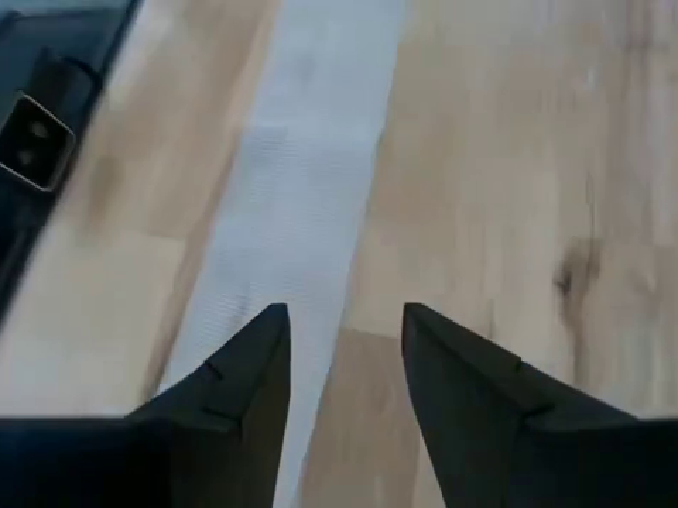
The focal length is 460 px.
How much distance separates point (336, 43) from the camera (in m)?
0.262

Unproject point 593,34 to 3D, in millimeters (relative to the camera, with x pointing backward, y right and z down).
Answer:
(-237, 127, -110)

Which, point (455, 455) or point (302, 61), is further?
point (302, 61)

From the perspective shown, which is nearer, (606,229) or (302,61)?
(606,229)

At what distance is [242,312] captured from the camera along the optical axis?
0.707 feet

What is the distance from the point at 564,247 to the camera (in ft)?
0.665

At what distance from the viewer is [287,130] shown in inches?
9.72

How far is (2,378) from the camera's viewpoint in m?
0.224

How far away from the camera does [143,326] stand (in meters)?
0.221

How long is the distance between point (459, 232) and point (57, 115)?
0.255 meters

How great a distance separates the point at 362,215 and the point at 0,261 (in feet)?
0.695

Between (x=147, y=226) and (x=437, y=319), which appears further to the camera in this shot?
(x=147, y=226)

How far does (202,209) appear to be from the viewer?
238mm

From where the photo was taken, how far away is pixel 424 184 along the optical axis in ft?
0.733

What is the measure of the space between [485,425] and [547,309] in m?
0.140

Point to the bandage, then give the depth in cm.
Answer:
(307,185), 23.3 cm

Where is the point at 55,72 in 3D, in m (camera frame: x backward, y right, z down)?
(-0.274, -0.179, -0.115)

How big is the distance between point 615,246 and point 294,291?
13.9 centimetres
